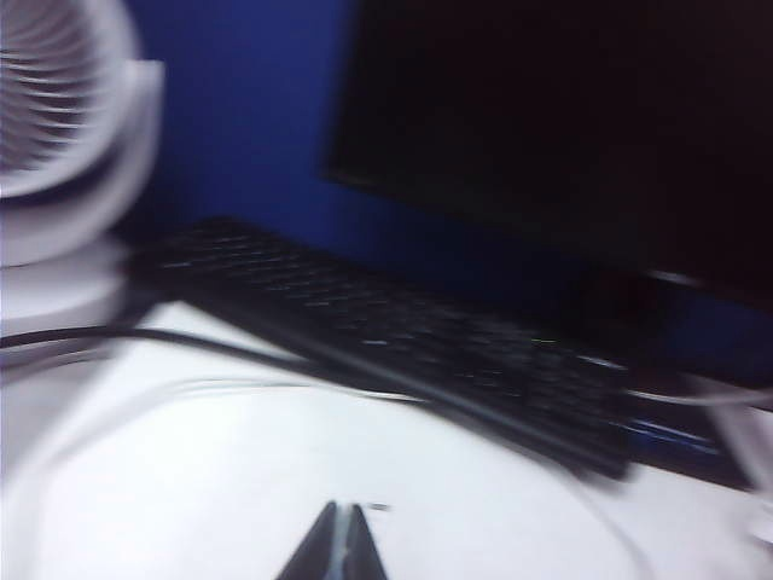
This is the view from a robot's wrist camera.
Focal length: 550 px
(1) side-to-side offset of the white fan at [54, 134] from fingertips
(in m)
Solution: 0.227 meters left.
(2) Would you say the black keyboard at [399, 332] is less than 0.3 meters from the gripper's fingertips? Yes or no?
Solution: No.
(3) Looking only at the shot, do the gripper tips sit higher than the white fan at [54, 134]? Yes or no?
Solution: No.
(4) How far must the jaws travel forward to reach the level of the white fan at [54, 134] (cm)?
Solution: 31.4 centimeters.
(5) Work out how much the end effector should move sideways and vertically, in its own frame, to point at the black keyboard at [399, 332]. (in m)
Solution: 0.008 meters right, then 0.178 meters down.
